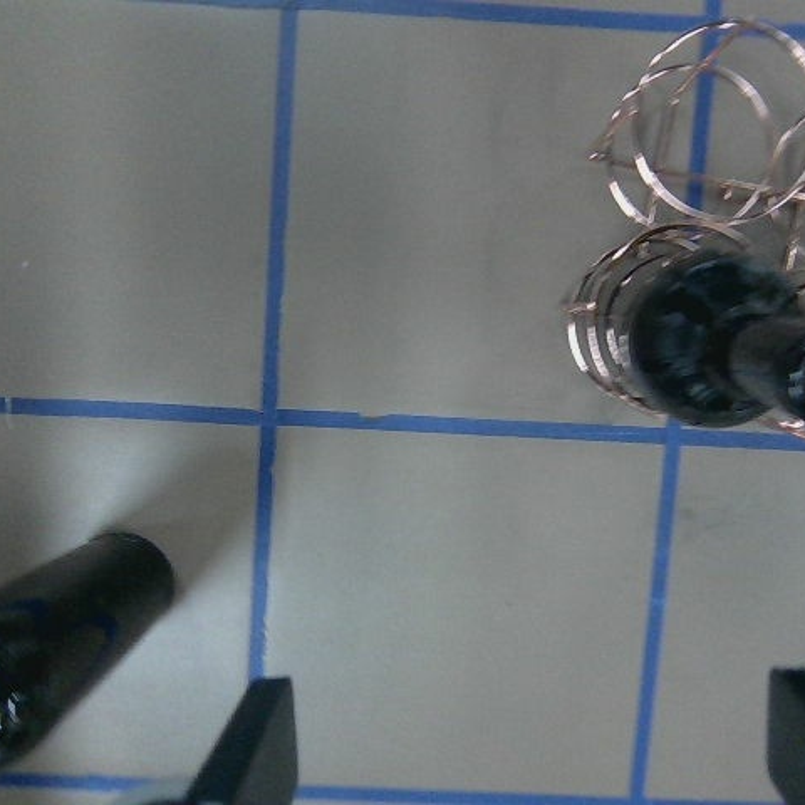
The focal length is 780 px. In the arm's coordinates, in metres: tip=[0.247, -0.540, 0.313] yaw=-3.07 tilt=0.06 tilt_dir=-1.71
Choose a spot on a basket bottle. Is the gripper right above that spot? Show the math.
Basket bottle: at (733, 346)
Going straight down, the gripper lands at: (484, 482)
Gap right in the picture ≈ 0.079 m
Gap up in the picture ≈ 0.073 m
Picture right, in the arm's axes = (cos(yaw), sin(yaw)) = (cos(-3.07), sin(-3.07)) = (-0.997, -0.072)
Picture up, in the arm's axes = (-sin(yaw), cos(yaw)) = (0.072, -0.997)
Move = gap right × picture right + gap up × picture up = 0.079 × (-0.997, -0.072) + 0.073 × (0.072, -0.997) = (-0.074, -0.078) m
Goal = tip + move = (0.247, -0.540) + (-0.074, -0.078) = (0.173, -0.618) m
Distance to move = √((-0.074)² + (-0.078)²) = 0.108 m
Lined up (within 0.02 m)? 0.108 ≥ 0.02, so no
